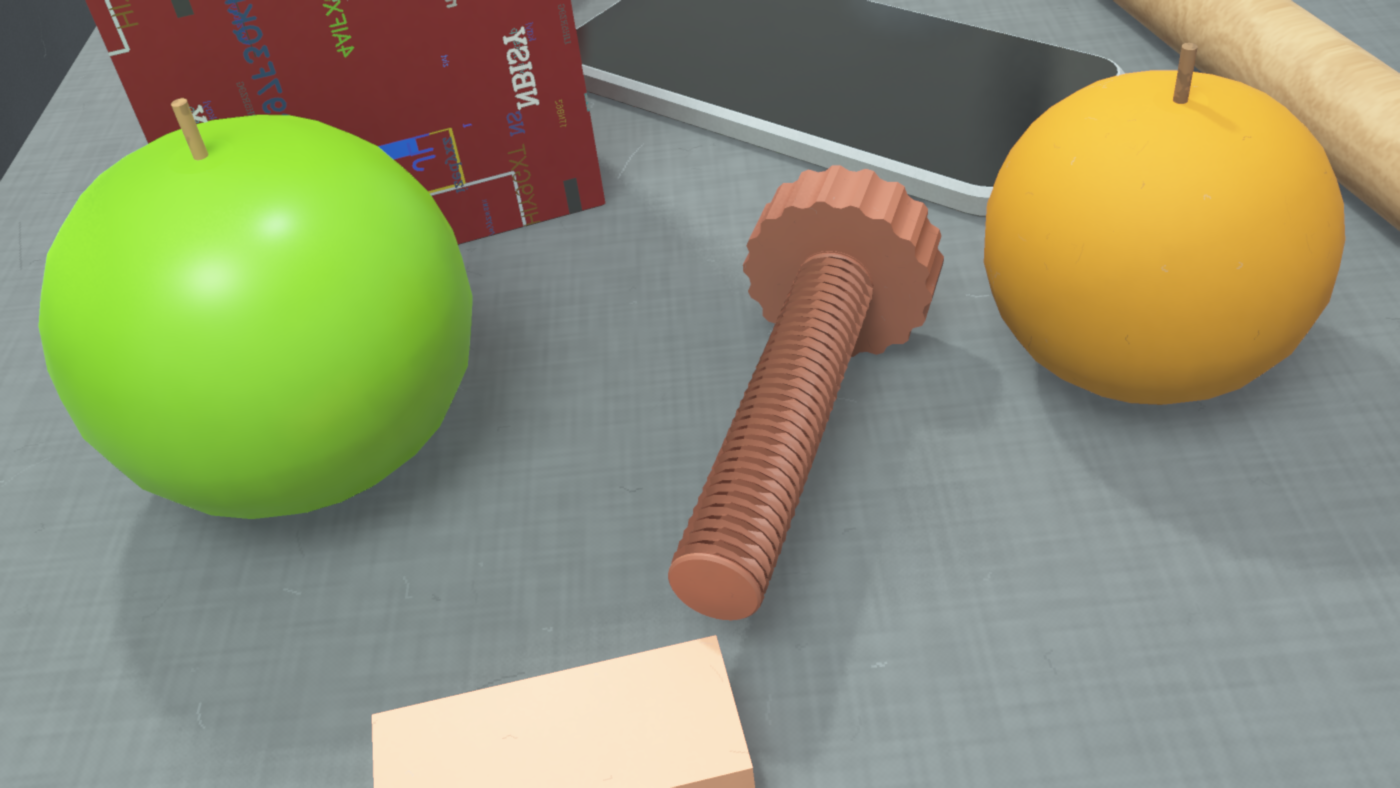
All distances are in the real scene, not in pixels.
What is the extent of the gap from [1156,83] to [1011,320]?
0.048 metres

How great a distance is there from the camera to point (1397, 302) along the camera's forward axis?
26.8 cm

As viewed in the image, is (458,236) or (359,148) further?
(458,236)

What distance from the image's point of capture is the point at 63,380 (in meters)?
0.219

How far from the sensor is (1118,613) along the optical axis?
21.8 centimetres

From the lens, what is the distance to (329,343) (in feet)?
0.695

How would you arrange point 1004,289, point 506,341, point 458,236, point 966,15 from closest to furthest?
1. point 1004,289
2. point 506,341
3. point 458,236
4. point 966,15

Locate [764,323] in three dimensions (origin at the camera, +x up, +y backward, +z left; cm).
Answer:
(1.5, -28.2, -1.4)

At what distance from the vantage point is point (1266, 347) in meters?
0.224

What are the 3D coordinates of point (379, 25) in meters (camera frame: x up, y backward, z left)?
(0.077, -0.274, 0.067)

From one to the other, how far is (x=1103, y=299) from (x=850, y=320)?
4.7 cm

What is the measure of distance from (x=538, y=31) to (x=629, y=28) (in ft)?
0.293

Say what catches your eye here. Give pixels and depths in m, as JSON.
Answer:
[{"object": "bolt", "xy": [783, 413], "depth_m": 0.224}]

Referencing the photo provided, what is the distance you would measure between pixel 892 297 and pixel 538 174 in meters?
0.097

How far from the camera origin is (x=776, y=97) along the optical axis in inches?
13.21

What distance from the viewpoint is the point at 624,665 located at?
0.204 meters

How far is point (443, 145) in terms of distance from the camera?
11.66 inches

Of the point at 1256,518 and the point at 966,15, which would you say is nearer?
the point at 1256,518
